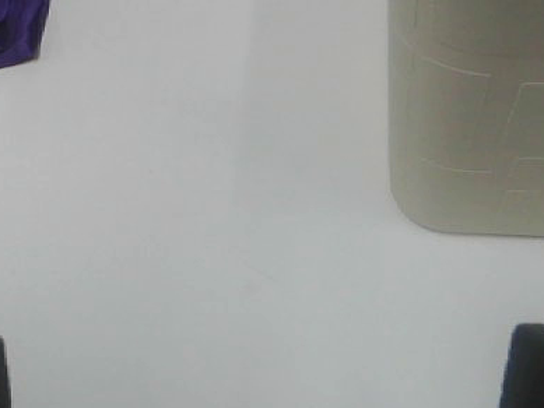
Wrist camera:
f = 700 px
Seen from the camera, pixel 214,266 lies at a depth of 39.0 centimeters.
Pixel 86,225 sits 40.9 centimeters from the camera.
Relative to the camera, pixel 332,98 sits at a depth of 45.0 centimeters.
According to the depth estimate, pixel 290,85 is 45.8 centimeters from the camera.
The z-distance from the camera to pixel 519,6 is 23.6 centimeters.
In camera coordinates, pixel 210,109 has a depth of 45.1 centimeters.
